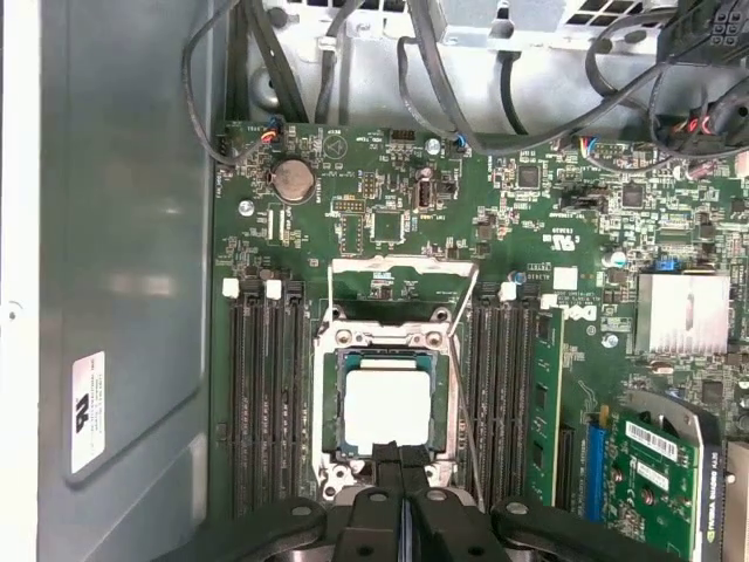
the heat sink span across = 5 cm
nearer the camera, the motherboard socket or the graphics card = the graphics card
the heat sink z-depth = 24 cm
